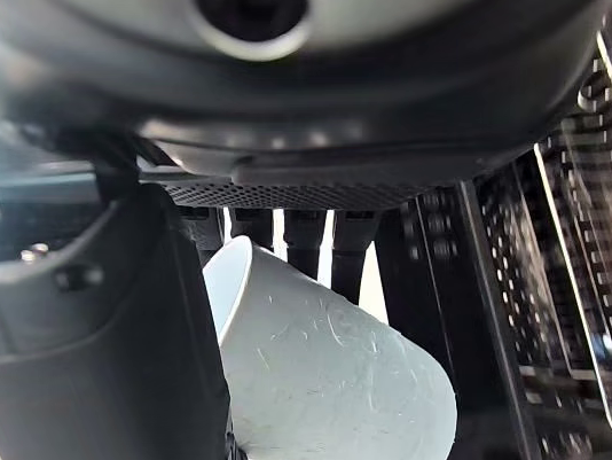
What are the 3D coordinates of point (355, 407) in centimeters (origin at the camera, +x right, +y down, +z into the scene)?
(1.6, 5.8, 11.0)

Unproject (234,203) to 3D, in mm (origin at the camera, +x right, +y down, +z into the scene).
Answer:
(-18, -7, 87)

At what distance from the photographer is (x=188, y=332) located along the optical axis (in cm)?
5.8

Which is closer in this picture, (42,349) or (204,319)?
(42,349)

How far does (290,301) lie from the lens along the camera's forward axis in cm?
10.7

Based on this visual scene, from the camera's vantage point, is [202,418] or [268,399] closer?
[202,418]

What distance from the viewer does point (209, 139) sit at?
0.050m

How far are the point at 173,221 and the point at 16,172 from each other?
0.85 inches

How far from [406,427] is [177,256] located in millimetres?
108

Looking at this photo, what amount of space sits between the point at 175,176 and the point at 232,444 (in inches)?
2.68

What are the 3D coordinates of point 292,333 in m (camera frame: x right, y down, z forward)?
(-0.004, 0.032, 0.102)

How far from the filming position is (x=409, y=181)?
0.065 meters

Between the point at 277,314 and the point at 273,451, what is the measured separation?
0.041 meters

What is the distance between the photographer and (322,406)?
10.4 cm

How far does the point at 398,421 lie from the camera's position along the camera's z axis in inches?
4.65

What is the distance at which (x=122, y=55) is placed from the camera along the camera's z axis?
0.040 meters

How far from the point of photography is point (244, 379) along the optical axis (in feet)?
0.308

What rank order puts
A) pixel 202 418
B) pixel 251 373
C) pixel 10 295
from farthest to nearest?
pixel 251 373 → pixel 202 418 → pixel 10 295

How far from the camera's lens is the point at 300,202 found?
0.088 metres

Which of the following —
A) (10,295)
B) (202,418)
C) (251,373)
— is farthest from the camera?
(251,373)

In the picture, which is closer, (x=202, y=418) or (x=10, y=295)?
(x=10, y=295)

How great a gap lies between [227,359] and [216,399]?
0.026 metres

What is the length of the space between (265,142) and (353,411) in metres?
0.094
